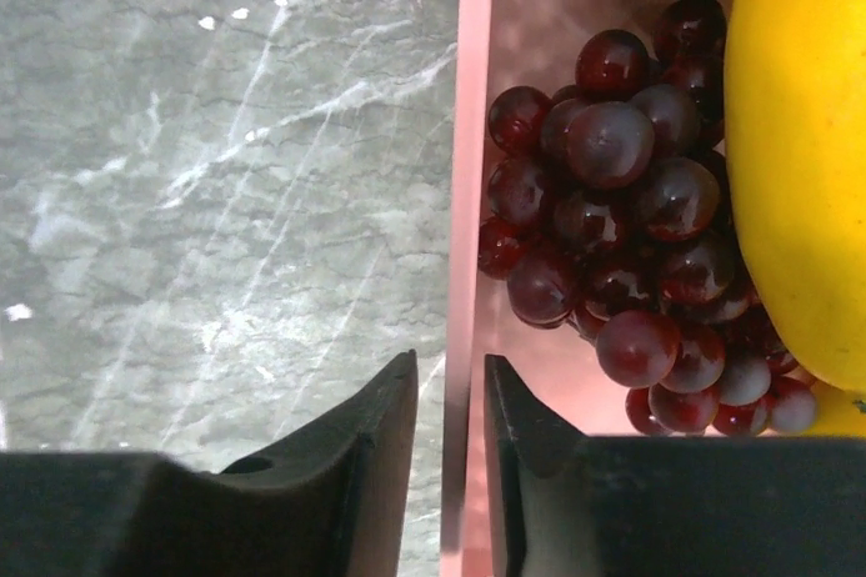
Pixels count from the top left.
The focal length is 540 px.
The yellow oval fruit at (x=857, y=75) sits 11 centimeters from the gripper's fingertips.
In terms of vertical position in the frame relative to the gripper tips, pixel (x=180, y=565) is further down.
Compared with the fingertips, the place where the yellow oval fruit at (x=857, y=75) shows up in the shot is higher.
